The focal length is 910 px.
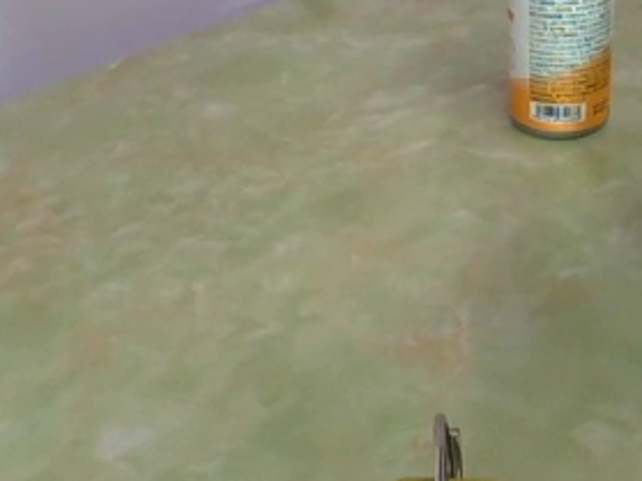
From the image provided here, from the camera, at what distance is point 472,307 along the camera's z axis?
1.179ft

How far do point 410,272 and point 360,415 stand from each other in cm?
8.2

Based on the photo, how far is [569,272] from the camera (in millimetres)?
368

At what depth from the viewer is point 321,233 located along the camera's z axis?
1.360 feet

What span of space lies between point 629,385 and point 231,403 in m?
0.14

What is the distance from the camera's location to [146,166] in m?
0.48

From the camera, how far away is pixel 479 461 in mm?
296

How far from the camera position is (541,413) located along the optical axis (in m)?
0.31

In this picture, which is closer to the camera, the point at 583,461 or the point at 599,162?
the point at 583,461

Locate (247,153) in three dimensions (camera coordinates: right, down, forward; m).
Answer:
(-0.038, -0.047, 0.486)

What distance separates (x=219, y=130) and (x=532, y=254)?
206 millimetres

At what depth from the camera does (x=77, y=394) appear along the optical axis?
1.148 feet

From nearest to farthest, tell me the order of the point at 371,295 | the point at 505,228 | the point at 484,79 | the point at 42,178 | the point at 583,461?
the point at 583,461
the point at 371,295
the point at 505,228
the point at 42,178
the point at 484,79

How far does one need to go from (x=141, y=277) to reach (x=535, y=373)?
17.8 cm

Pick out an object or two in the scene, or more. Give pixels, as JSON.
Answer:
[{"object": "keyring", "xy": [442, 447]}]

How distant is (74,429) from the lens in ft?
1.10

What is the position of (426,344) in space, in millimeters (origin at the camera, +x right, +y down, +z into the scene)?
(41, 39, 346)

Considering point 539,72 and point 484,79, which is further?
point 484,79
